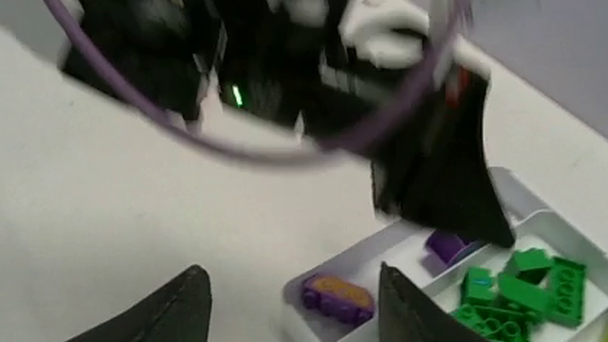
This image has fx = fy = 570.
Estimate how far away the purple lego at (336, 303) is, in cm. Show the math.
Physical size ≈ 3.2 cm
Opposite edges: (331, 316), (345, 281)
Apparent size = √((345 - 331)² + (316 - 281)²) = 38 px
Distance from the camera = focal length × physical size / apparent size = 570 × 3.2 / 38 = 48.0 cm
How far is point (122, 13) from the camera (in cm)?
29.0
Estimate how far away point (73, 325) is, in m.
0.483
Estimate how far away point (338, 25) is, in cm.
28.0
